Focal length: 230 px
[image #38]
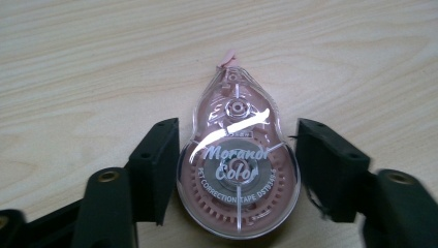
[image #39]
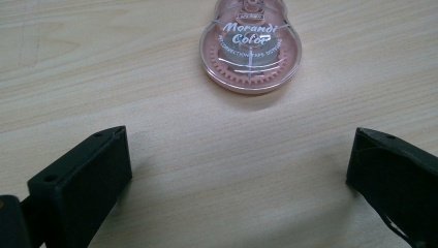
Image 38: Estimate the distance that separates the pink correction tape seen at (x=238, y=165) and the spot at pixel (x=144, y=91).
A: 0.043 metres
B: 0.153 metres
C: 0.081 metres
C

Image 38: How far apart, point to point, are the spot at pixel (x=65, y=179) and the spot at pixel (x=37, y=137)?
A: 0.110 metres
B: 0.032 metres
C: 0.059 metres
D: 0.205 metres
B

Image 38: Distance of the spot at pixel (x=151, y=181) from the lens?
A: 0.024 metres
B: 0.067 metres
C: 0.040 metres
B

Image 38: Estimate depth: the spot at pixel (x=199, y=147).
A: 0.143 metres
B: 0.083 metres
B

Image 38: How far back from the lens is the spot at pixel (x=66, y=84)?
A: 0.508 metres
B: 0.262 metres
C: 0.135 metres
C

